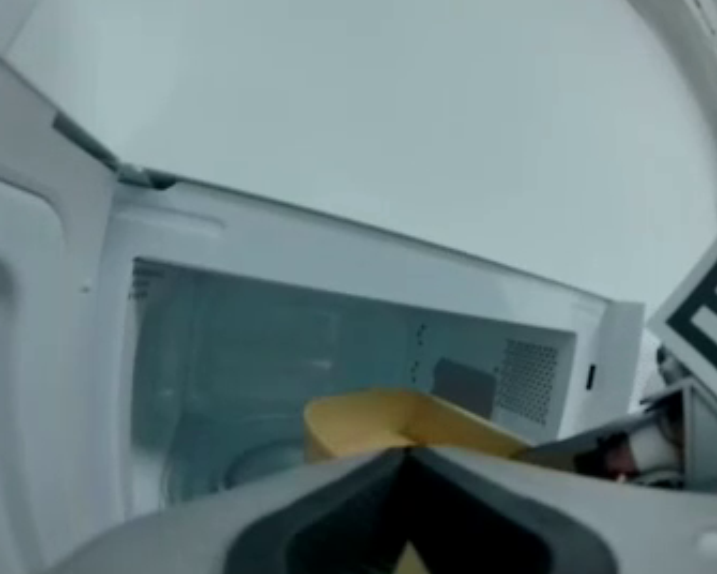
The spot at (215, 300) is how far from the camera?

37.2 cm.

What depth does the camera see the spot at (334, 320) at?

45.9 cm.

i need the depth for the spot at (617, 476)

10.5 cm.

